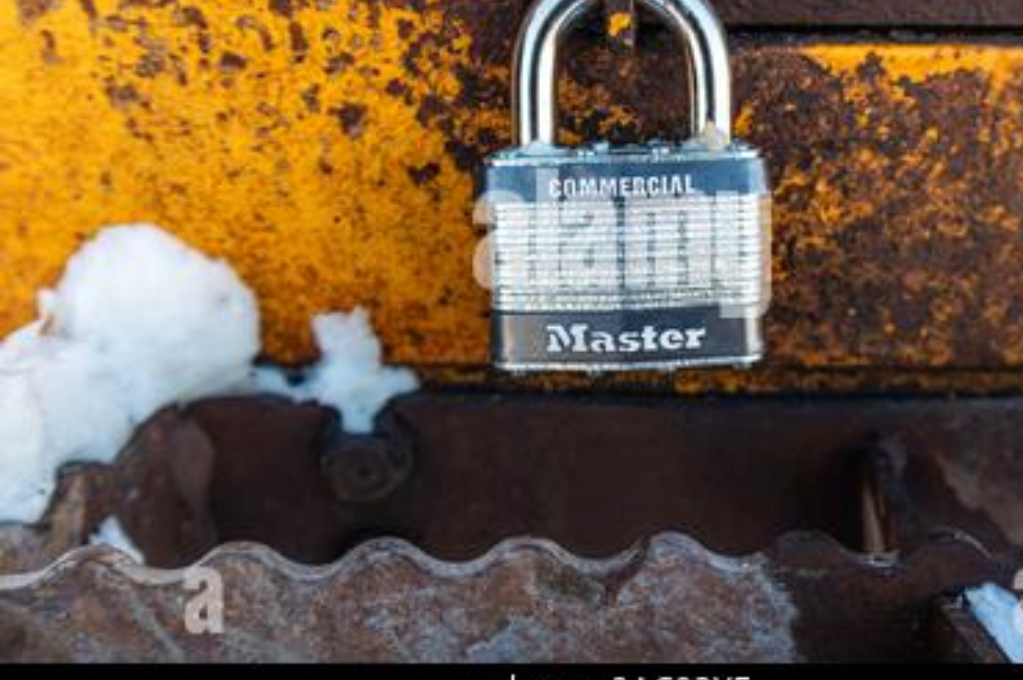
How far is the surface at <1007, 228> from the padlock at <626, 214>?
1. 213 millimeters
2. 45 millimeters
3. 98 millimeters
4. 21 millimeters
3.
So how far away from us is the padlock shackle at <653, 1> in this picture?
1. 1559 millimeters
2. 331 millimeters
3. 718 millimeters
2.
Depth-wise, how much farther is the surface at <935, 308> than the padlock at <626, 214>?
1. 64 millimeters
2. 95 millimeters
1.
